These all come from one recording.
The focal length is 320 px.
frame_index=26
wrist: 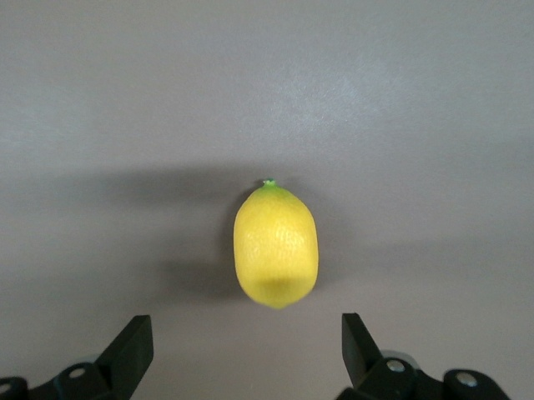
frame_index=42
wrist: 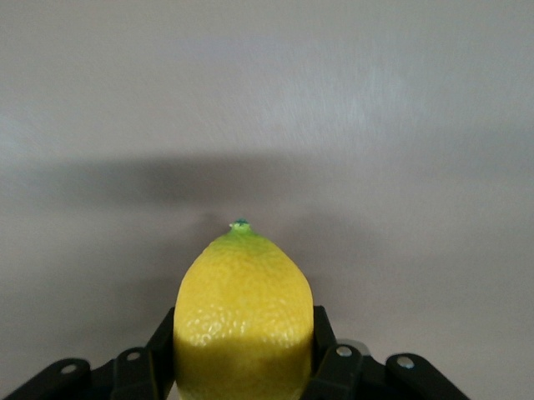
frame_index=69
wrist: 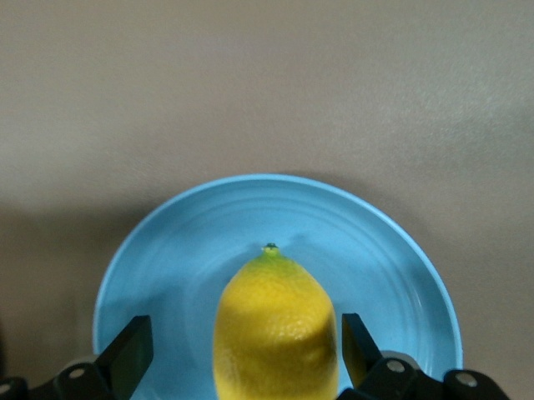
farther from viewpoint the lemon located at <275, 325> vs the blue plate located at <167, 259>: The blue plate.
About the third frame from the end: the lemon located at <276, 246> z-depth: 21.0 cm.
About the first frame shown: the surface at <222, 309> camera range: 27.5 cm.
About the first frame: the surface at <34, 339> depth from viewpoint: 28.1 cm.
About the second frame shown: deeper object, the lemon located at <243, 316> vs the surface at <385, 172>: The surface at <385, 172>.
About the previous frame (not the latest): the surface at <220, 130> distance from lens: 18.5 cm.
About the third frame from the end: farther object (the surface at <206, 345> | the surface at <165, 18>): The surface at <206, 345>.
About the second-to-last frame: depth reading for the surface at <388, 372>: 10.4 cm.
